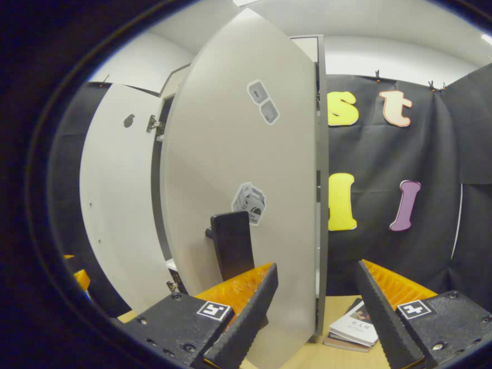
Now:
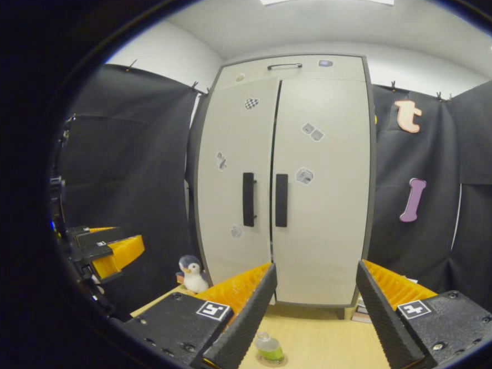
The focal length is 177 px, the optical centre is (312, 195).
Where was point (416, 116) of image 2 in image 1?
[405, 107]
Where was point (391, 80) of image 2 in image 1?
[376, 69]
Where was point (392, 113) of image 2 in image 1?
[377, 106]
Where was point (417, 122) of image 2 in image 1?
[407, 114]
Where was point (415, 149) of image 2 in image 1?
[406, 146]
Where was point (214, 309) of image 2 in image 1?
on the gripper
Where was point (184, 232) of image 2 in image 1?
hidden
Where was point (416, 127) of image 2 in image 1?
[406, 121]
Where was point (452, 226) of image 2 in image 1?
[452, 233]
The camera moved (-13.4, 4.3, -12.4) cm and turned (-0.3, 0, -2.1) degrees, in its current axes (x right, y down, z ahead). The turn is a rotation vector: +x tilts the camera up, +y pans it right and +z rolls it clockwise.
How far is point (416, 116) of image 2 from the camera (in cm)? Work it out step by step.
In image 1: (405, 107)
Lens distortion: too large to triangulate
Estimated depth ≈ 91.9 cm
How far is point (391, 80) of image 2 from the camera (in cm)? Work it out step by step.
In image 1: (376, 69)
Lens distortion: too large to triangulate
Estimated depth ≈ 93.0 cm
